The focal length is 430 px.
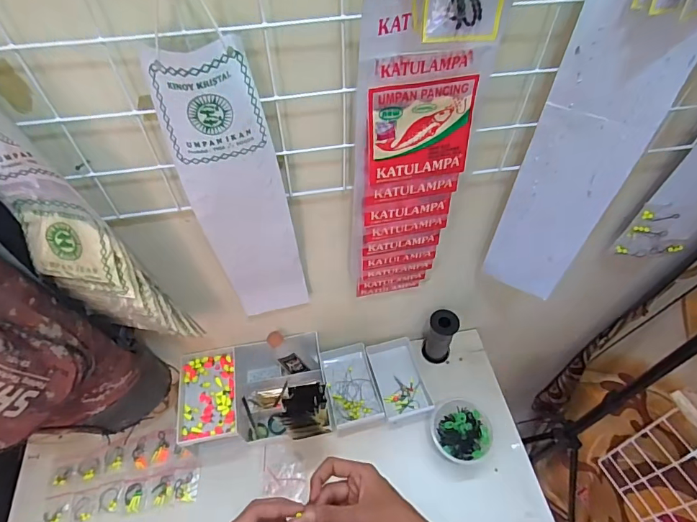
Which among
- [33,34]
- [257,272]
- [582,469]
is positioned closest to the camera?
[33,34]

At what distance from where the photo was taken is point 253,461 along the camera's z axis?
2.297 feet

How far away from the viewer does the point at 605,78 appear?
0.374 meters

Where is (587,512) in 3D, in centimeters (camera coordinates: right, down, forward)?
(60.8, 64.1, 109.0)

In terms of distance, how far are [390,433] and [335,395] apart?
11.3 centimetres

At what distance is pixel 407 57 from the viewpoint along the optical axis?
352mm

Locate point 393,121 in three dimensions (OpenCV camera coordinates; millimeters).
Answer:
(41, -127, 387)

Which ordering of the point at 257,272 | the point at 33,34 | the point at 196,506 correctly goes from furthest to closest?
1. the point at 196,506
2. the point at 257,272
3. the point at 33,34

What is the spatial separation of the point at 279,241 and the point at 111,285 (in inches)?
7.00

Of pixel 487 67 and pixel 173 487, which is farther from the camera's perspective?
pixel 173 487

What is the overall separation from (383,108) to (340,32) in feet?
0.232

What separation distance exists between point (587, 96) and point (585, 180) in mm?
94

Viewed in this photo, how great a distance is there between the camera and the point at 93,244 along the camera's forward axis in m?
0.406

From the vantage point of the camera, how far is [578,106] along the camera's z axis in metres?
0.402

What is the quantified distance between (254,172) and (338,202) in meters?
0.119

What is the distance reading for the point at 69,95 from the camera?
34.6 cm

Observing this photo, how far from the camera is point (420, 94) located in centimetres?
37.5

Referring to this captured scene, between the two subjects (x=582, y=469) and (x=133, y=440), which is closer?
(x=133, y=440)

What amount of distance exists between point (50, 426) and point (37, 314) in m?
0.218

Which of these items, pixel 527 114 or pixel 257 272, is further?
pixel 257 272

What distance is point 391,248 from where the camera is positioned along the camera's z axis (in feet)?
1.753

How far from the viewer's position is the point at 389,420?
0.736 m

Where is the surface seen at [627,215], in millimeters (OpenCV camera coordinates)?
(402, -66, 616)
